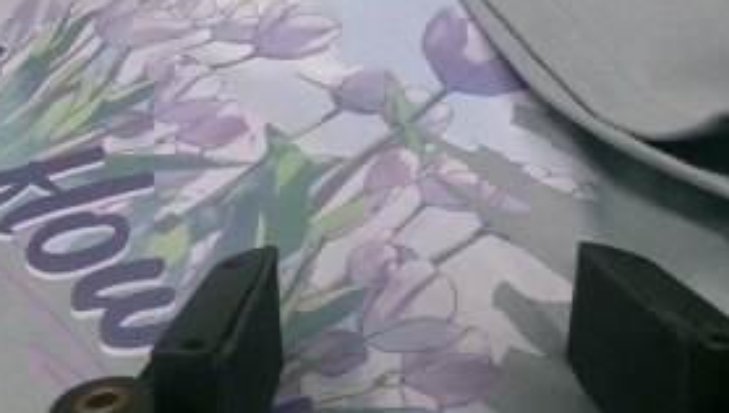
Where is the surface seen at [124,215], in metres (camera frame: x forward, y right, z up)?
(0.107, -0.045, -0.002)

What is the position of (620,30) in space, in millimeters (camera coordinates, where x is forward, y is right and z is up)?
(142, 63, 43)

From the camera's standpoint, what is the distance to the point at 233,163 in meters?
0.116

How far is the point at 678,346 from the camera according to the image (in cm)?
6.6

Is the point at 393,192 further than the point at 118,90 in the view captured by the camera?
No

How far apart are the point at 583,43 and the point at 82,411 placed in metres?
0.130

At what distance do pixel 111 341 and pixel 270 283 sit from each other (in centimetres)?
2.9

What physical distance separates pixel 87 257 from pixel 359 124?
6.0 cm

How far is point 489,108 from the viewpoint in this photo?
0.126 metres

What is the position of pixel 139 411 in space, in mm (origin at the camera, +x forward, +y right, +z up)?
(60, -24, -22)

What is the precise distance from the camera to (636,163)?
113mm

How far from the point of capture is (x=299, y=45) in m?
0.144

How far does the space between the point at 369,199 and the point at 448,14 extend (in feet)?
0.224

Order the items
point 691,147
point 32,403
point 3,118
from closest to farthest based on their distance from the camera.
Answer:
1. point 32,403
2. point 691,147
3. point 3,118

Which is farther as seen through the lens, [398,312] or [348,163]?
[348,163]

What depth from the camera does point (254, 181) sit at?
11.3cm

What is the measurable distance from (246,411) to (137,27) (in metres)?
0.123

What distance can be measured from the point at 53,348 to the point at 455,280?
0.067 m

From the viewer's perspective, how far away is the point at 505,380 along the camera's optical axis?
87 mm

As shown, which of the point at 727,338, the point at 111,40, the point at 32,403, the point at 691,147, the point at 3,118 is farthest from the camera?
the point at 111,40

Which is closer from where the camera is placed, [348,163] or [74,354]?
[74,354]

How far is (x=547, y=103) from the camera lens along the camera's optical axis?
5.00 inches

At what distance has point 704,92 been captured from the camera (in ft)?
0.401
